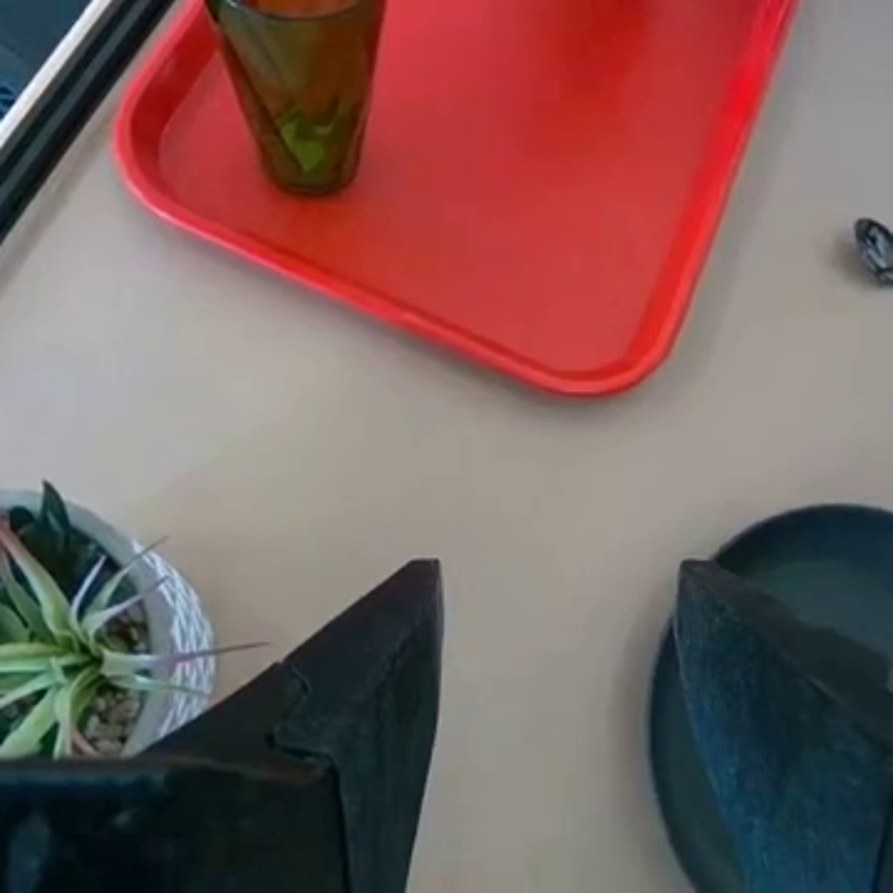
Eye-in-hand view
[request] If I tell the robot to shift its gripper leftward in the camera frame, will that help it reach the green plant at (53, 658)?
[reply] Yes
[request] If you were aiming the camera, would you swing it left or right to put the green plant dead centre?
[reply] Left
